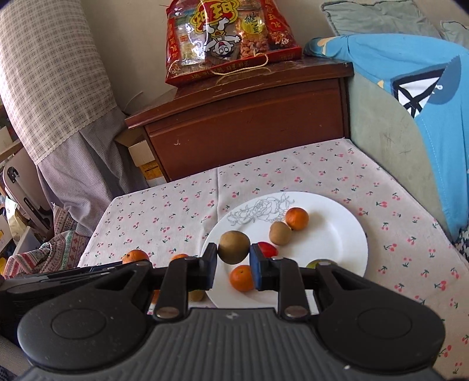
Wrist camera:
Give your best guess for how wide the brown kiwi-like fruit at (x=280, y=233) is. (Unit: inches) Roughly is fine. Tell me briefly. It measures about 1 inch.
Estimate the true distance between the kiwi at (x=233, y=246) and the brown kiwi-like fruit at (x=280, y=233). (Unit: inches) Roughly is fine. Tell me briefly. Best guess: 5 inches.
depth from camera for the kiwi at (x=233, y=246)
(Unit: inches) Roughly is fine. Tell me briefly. It's about 6 inches away.
